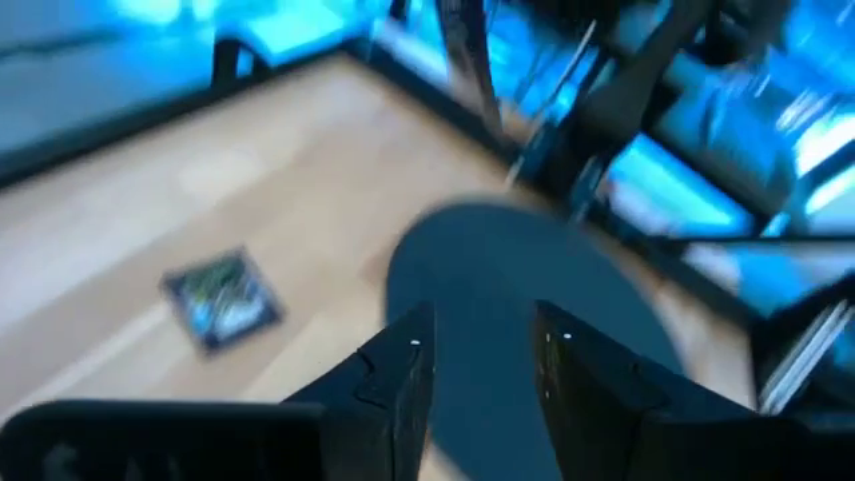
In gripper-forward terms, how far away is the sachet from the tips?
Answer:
8.3 inches
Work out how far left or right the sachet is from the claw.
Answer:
7.0 inches left
